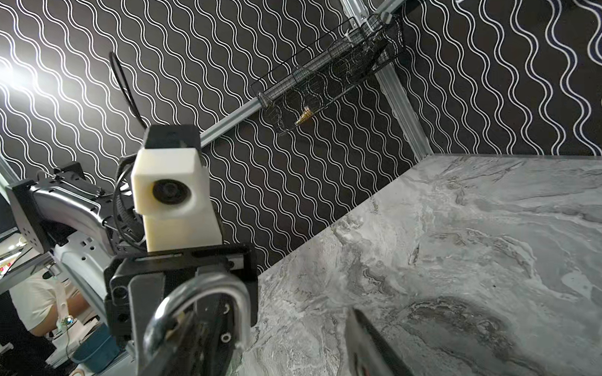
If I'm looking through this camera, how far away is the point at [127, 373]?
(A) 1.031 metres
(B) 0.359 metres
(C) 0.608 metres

(C)

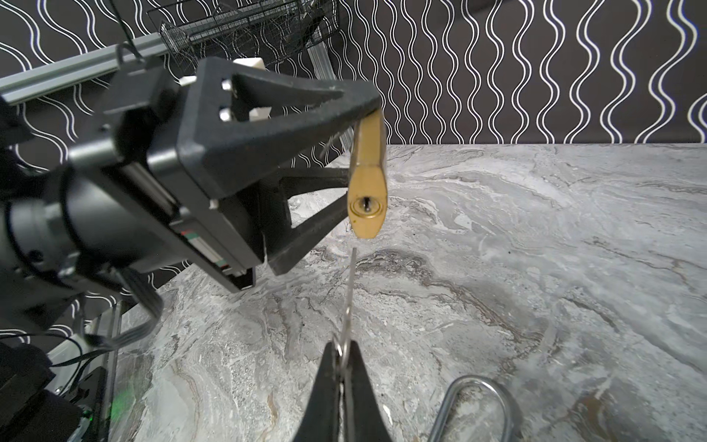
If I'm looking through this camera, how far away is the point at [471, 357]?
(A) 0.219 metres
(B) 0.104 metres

(A)

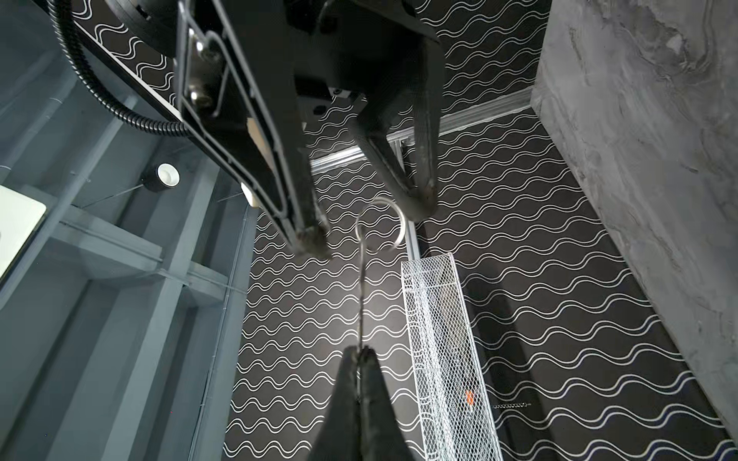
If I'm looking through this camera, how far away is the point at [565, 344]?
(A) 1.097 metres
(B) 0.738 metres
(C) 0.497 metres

(C)

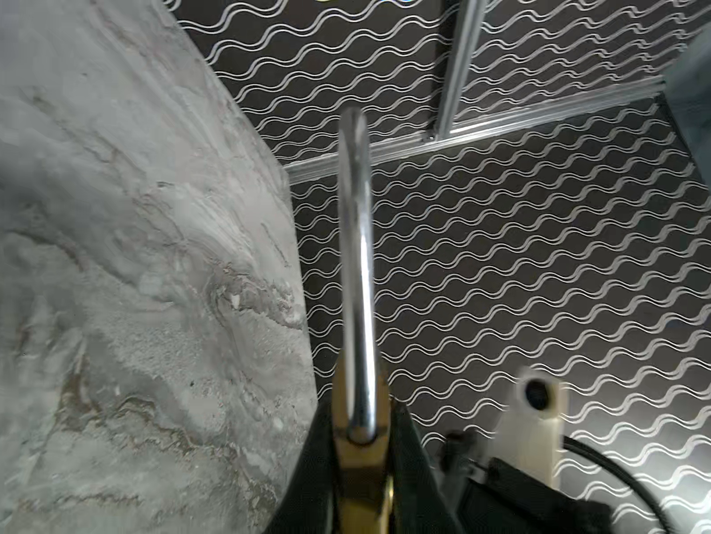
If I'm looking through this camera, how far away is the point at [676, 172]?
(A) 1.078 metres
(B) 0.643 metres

(B)

